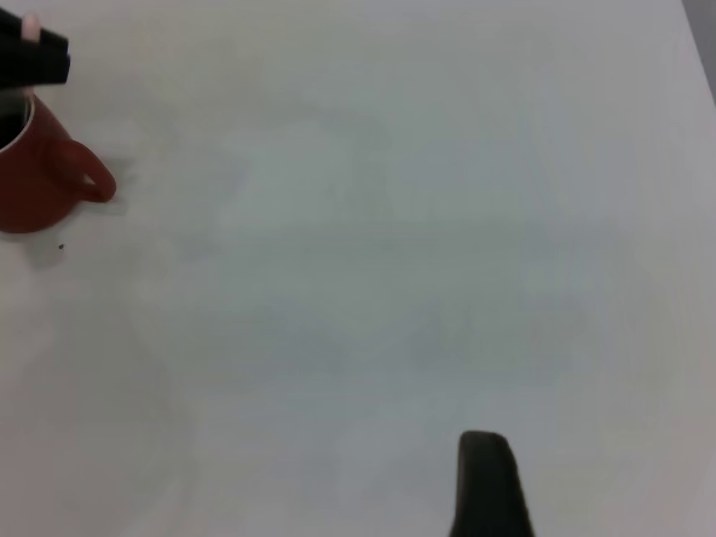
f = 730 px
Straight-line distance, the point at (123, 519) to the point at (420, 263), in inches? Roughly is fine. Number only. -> 11
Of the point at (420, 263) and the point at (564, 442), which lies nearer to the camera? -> point at (564, 442)
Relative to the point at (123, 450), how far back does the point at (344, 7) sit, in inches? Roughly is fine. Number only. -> 8
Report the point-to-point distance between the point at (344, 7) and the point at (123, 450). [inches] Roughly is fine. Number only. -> 18
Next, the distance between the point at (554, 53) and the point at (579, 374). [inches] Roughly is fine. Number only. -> 12
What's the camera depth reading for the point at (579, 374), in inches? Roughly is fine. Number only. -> 20
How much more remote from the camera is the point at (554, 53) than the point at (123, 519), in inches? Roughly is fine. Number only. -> 8
